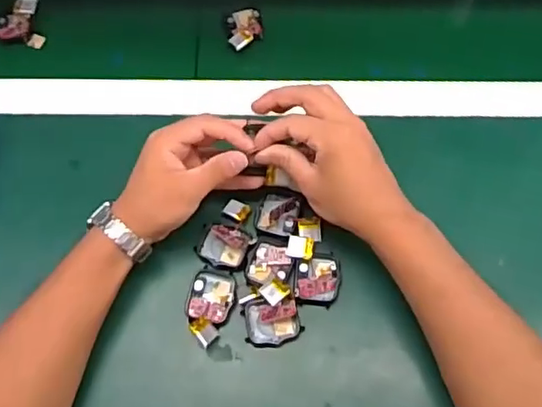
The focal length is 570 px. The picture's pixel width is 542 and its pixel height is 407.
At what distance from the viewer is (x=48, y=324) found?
0.423 metres

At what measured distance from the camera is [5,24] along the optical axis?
0.596m

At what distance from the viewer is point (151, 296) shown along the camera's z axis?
18.64 inches

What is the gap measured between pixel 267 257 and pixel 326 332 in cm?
8.0

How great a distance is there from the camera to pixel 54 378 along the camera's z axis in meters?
0.430

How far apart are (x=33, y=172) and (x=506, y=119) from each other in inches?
17.43

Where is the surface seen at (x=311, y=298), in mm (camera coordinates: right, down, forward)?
(34, 79, 479)

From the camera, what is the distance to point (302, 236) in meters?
0.495

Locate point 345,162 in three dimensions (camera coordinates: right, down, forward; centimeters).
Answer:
(5.5, -3.0, 42.3)

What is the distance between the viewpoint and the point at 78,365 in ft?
1.456

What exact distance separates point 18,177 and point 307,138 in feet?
0.920

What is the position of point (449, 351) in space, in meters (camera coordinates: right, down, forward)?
(0.129, 0.106, 0.411)

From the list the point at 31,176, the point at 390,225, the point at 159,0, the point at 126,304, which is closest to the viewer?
the point at 390,225

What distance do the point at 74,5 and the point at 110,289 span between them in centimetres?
91.7

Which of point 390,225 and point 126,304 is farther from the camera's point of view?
point 126,304

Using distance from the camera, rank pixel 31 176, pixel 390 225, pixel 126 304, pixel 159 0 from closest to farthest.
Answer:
1. pixel 390 225
2. pixel 126 304
3. pixel 31 176
4. pixel 159 0

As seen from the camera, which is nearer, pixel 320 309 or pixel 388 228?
pixel 388 228

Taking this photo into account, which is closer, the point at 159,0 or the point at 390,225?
the point at 390,225

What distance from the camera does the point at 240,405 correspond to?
1.490ft

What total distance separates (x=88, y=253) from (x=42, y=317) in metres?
0.057

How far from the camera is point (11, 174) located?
52.8cm

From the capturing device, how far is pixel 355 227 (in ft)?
1.429

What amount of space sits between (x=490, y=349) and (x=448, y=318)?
34 mm
